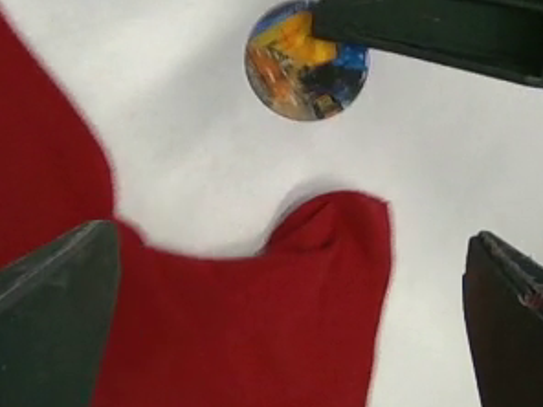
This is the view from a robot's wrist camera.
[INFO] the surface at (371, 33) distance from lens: 23cm.
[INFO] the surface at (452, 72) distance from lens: 55cm.
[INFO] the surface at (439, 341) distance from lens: 51cm.
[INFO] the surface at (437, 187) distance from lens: 53cm.
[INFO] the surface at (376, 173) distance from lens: 49cm.
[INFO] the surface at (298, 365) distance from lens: 42cm.
